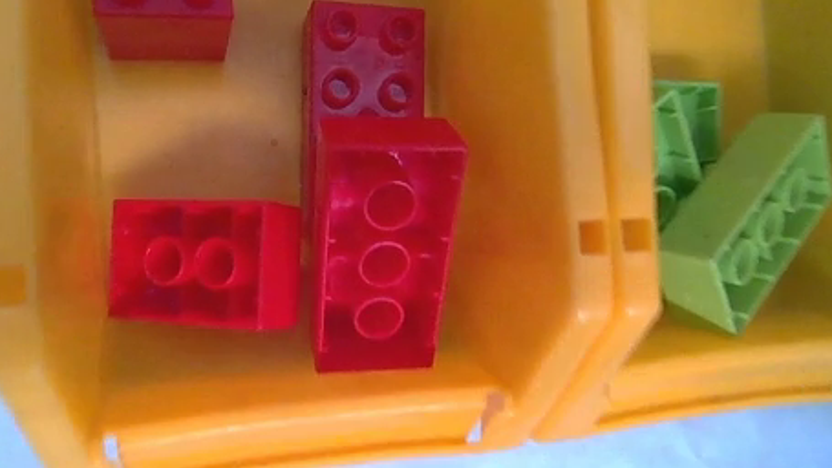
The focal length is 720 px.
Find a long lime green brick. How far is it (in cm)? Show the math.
Pixel: (737, 233)
Endpoints: (684, 308), (815, 115)
Apparent size = sqrt((815 - 684)^2 + (308 - 115)^2) = 233 px
True size ≈ 6.7 cm
Distance = focal length * true size / apparent size = 720 * 6.7 / 233 = 20.7 cm
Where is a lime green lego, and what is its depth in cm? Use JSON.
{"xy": [701, 97], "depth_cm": 22.6}
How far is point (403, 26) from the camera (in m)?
0.197
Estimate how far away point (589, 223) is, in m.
0.147
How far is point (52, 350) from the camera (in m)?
0.132
